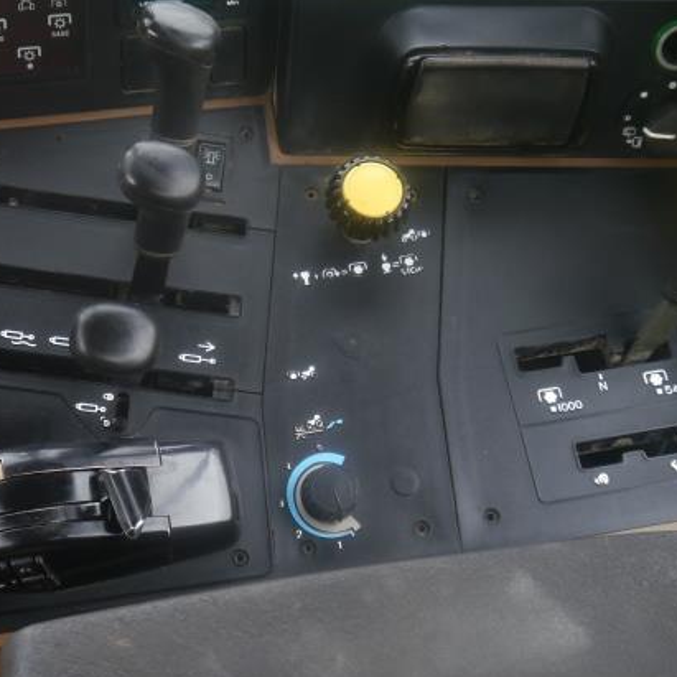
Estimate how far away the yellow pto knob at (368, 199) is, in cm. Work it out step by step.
Endpoints: (366, 157), (366, 241)
Actual size: about 4.7 cm
Size in the image = 241 - 157 = 84 px
Focal length: about 1360 px
Depth = focal length * actual size / size in the image = 1360 * 4.7 / 84 = 76.1 cm
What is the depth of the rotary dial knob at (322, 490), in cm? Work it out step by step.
Endpoints: (322, 451), (322, 538)
Actual size: about 4.5 cm
Size in the image = 538 - 451 = 87 px
Depth = focal length * actual size / size in the image = 1360 * 4.5 / 87 = 70.3 cm
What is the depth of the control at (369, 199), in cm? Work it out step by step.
Endpoints: (368, 157), (368, 240)
Actual size: about 4.7 cm
Size in the image = 240 - 157 = 83 px
Depth = focal length * actual size / size in the image = 1360 * 4.7 / 83 = 77.0 cm
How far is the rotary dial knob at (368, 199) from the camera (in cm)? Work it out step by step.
Endpoints: (368, 157), (368, 240)
Actual size: about 4.7 cm
Size in the image = 240 - 157 = 83 px
Depth = focal length * actual size / size in the image = 1360 * 4.7 / 83 = 77.0 cm
